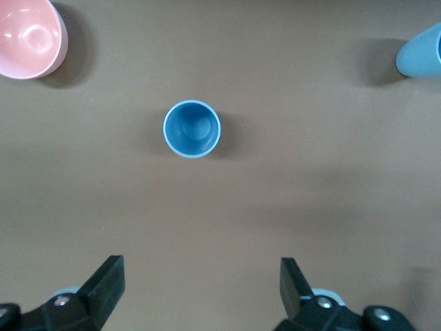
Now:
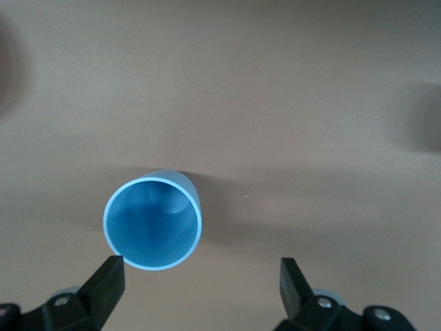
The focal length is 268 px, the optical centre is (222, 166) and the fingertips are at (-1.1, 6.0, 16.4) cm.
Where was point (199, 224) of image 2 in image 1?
[219, 132]
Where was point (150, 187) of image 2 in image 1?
[183, 120]
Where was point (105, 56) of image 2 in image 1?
[148, 34]
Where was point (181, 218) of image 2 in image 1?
[204, 139]
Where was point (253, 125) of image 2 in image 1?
[250, 75]
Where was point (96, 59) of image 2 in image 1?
[141, 37]
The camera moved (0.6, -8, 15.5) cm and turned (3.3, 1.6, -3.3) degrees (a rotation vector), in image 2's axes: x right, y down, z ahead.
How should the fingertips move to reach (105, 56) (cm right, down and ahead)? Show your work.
In image 1: (148, 34)
Lens distortion: small
With the camera's turn undone = (148, 34) rotated by (-3.3, -1.6, 3.3) degrees = (149, 48)
Shift in x = 149 - 105 = 44 px
Pixels from centre = 149 - 222 = -73 px
Depth = (focal length × move right - pixels from centre × move ahead) / shift = (268 × 0.6 - (-73) × 15.5) / 44 = (160.8 - (-1131.5)) / 44 = 1292.3 / 44 = 29.4 cm
Right of the camera ≈ -12.9 cm
Down from the camera ≈ -12.2 cm
From the fingertips = (right, down, depth) - fingertips = (-12.9, -12.2, 29.4) - (-1.1, 6.0, 16.4) = (-11.8, -18.2, 13.0) cm
Would the fingertips close on that exact spot? no
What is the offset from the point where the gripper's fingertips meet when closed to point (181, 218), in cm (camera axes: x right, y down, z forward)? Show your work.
In image 1: (204, 139)
Lens distortion: small
With the camera's turn undone = (204, 139) rotated by (-3.3, -1.6, 3.3) degrees = (198, 153)
Shift in y = 153 - 218 = -65 px
Pixels from centre = 153 - 166 = -13 px
Depth = (focal length × move down - pixels from centre × move ahead) / shift = (268 × (-8) - (-13) × 15.5) / (-65) = (-2144 - (-201.5)) / (-65) = -1942.5 / (-65) = 29.9 cm
Right of the camera = (x - centre x) × depth / focal length = (181 - 222) × 29.9 / 268 = -4.6 cm
Down from the camera = (y - centre y) × depth / focal length = (218 - 166) × 29.9 / 268 = 5.8 cm
From the fingertips = (right, down, depth) - fingertips = (-4.6, 5.8, 29.9) - (-1.1, 6.0, 16.4) = (-3.5, -0.2, 13.5) cm
Would the fingertips close on that exact spot? no
